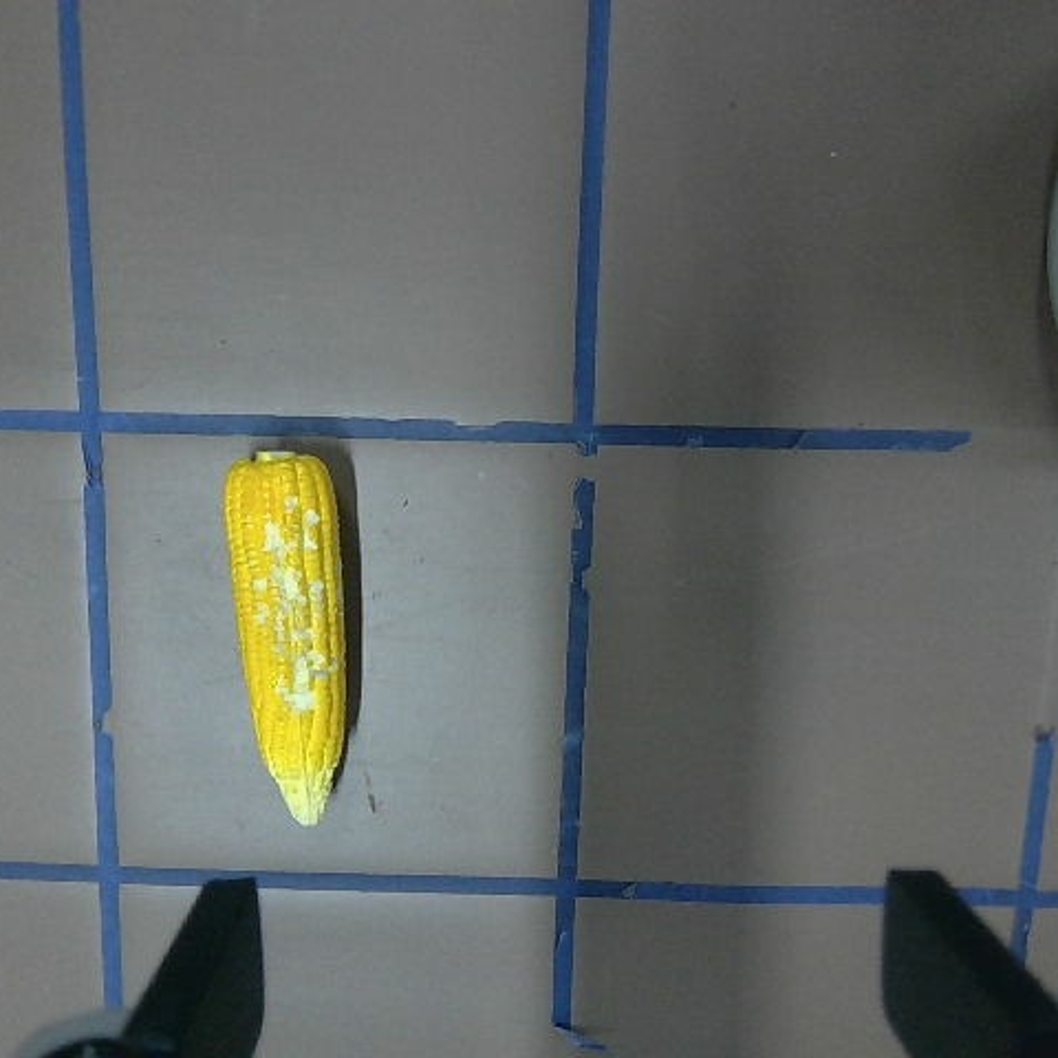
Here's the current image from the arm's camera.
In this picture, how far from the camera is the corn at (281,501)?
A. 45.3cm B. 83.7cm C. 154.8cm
A.
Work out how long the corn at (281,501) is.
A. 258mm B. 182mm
B.
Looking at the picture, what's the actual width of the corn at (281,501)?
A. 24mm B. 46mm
B.
